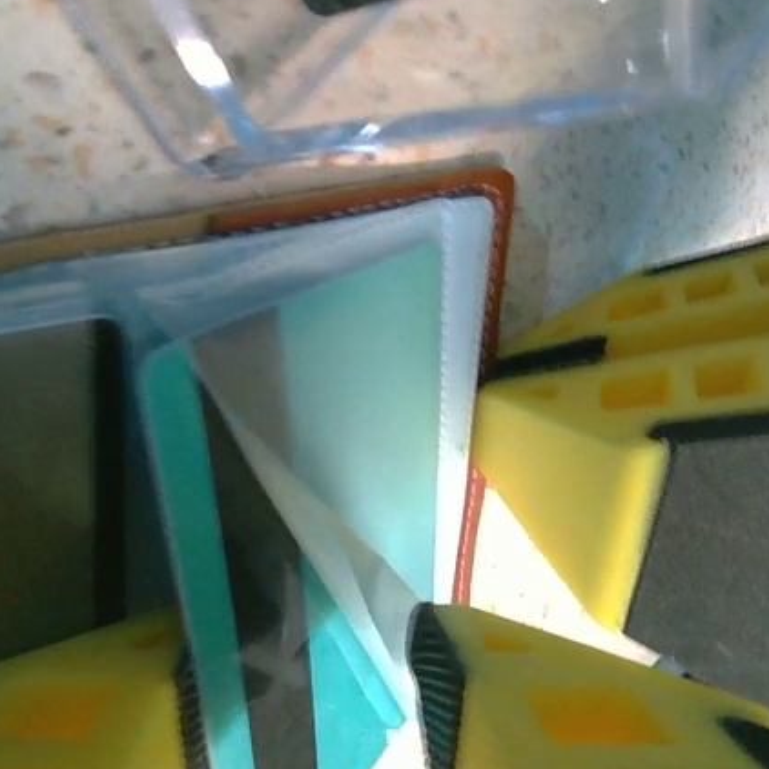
Check the wrist cam and decide if the hand goes up or down to aim at the teal credit card seen at <205, 615>.
[A] up
[B] down
Answer: [A] up
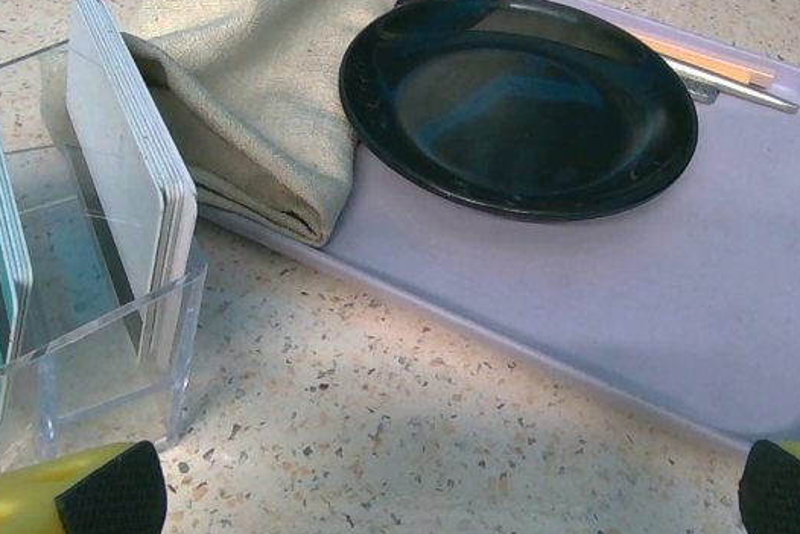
Check the wrist cam and decide if the hand goes up or down to aim at the folded cloth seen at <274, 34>.
[A] up
[B] down
Answer: [A] up
